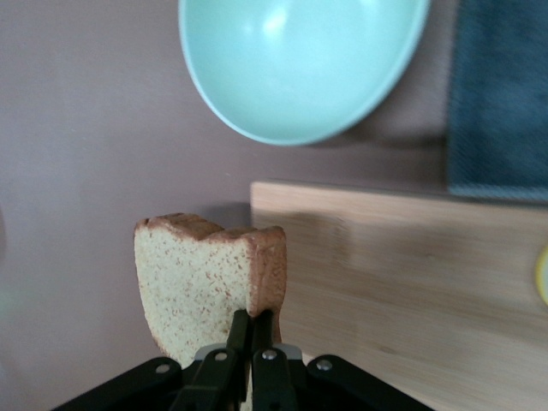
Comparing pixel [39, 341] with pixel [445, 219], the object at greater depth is pixel [39, 341].
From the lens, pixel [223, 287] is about one hundred fifty-seven millimetres away.
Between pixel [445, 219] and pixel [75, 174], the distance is three hundred seventy-eight millimetres.
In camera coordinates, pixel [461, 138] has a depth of one hundred seventy-six millimetres.
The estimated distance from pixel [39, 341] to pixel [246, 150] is five hundred forty-one millimetres.
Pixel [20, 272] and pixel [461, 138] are six hundred twenty-six millimetres apart.
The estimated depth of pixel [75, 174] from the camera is three hundred seventy-five millimetres.
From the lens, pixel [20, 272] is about five hundred nineteen millimetres away.
